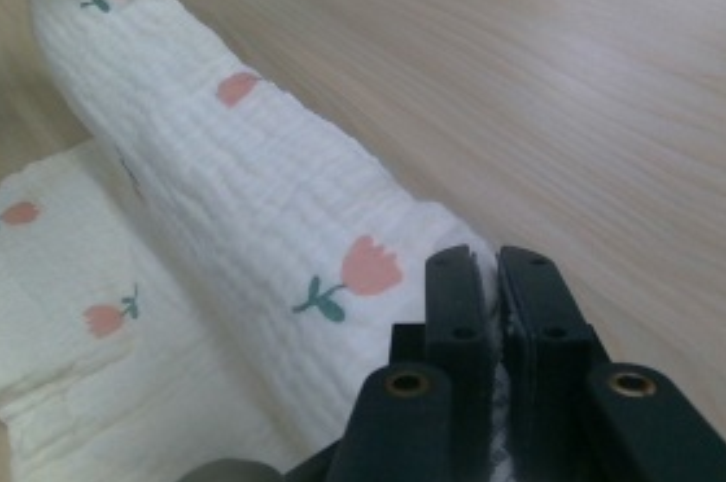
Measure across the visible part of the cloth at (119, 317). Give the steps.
Actual size ≈ 16.0 cm
Edges: (13, 452), (292, 97)
Apparent size = sqrt((292 - 13)^2 + (452 - 97)^2) = 452 px
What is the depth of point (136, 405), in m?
0.20
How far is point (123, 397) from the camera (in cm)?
20.7
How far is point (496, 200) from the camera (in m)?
0.25
